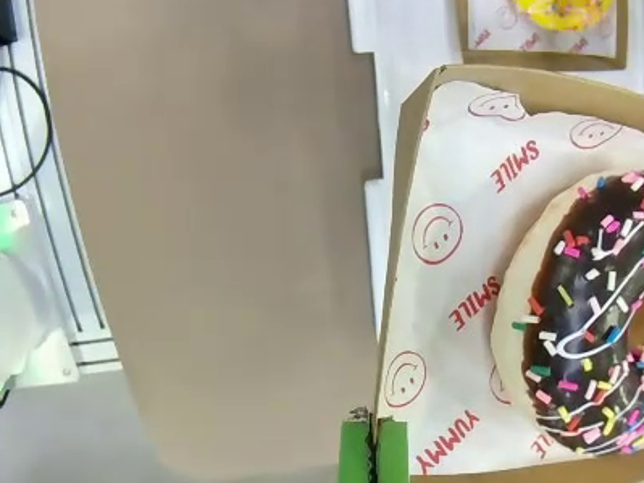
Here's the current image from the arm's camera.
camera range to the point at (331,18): 425 millimeters
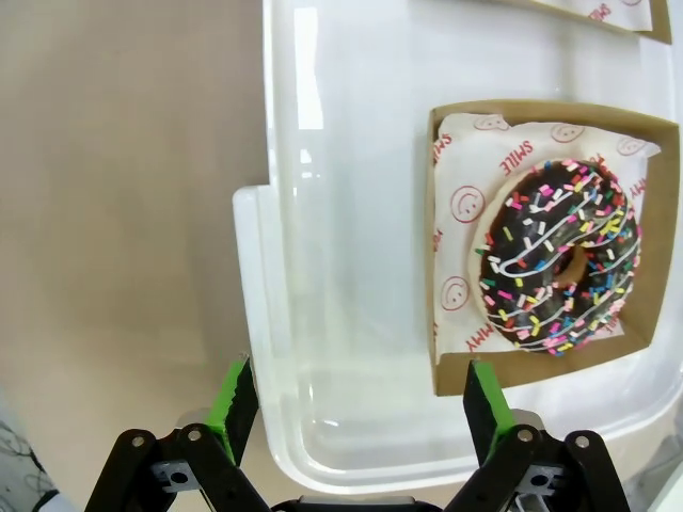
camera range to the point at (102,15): 144 millimeters
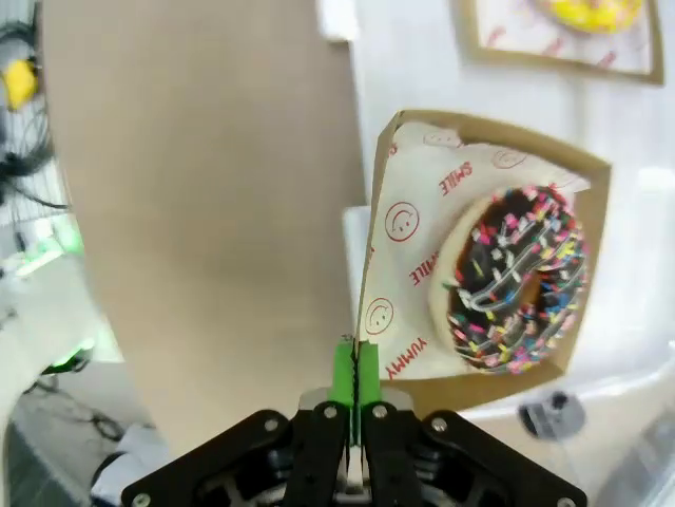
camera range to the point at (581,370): 284 millimeters
